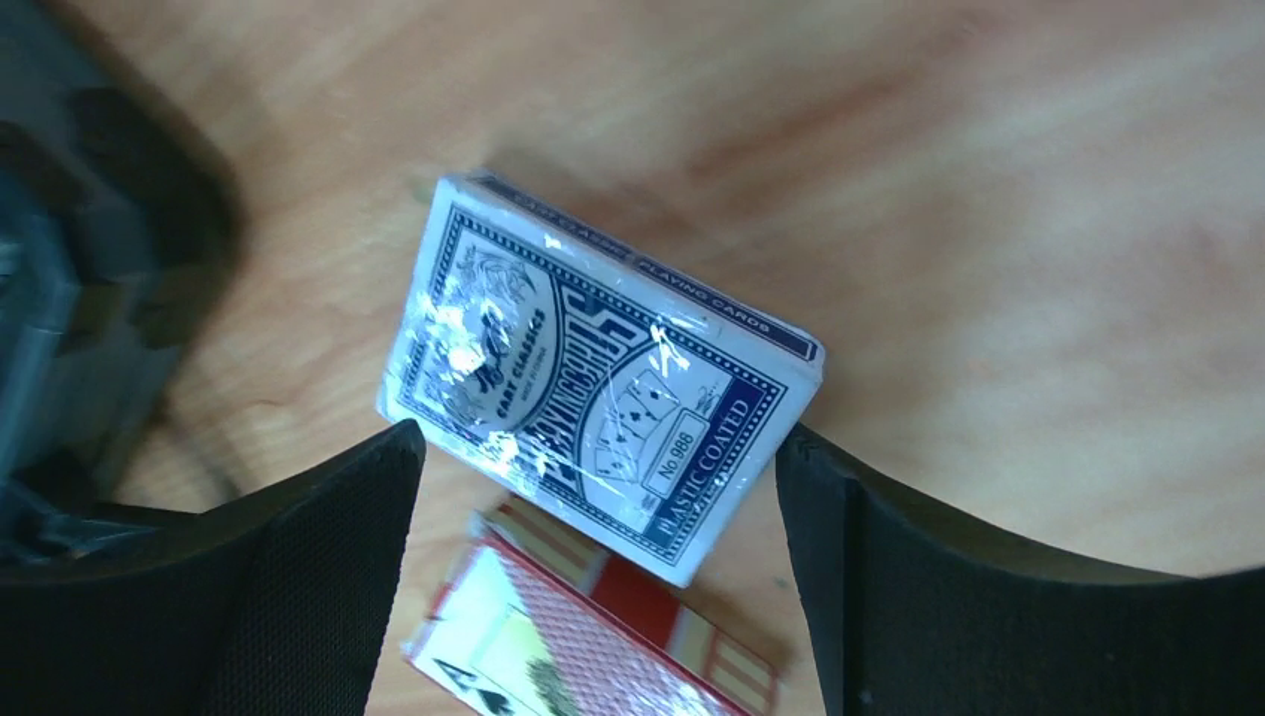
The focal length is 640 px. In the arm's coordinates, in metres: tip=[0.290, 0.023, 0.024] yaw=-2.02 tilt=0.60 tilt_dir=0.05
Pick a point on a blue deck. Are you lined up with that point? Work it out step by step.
Blue deck: pixel (589, 391)
Spot straight below the gripper: (601, 438)
Error right in the image: about 0.000 m
Error up in the image: about 0.013 m
Image right, in the arm's axes = (cos(yaw), sin(yaw)) = (cos(-2.02), sin(-2.02)) = (-0.434, -0.901)
Image up, in the arm's axes = (-sin(yaw), cos(yaw)) = (0.901, -0.434)
Move = error right * image right + error up * image up = 0.000 * (-0.434, -0.901) + 0.013 * (0.901, -0.434) = (0.012, -0.006) m
Goal = tip + move = (0.290, 0.023) + (0.012, -0.006) = (0.302, 0.017) m
Length of the move = sqrt(0.012^2 + (-0.006)^2) = 0.013 m
Lined up (within 0.02 m)? 0.013 < 0.02, so yes
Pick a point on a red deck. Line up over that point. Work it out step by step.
Red deck: pixel (597, 649)
Spot straight below the gripper: (601, 438)
Error right in the image: about -0.001 m
Error up in the image: about -0.060 m
Image right, in the arm's axes = (cos(yaw), sin(yaw)) = (cos(-2.02), sin(-2.02)) = (-0.434, -0.901)
Image up, in the arm's axes = (-sin(yaw), cos(yaw)) = (0.901, -0.434)
Move = error right * image right + error up * image up = -0.001 * (-0.434, -0.901) + (-0.060) * (0.901, -0.434) = (-0.054, 0.027) m
Goal = tip + move = (0.290, 0.023) + (-0.054, 0.027) = (0.236, 0.050) m
Length of the move = sqrt((-0.054)^2 + 0.027^2) = 0.060 m
Lined up before moving (within 0.02 m)? 0.060 >= 0.02, so no
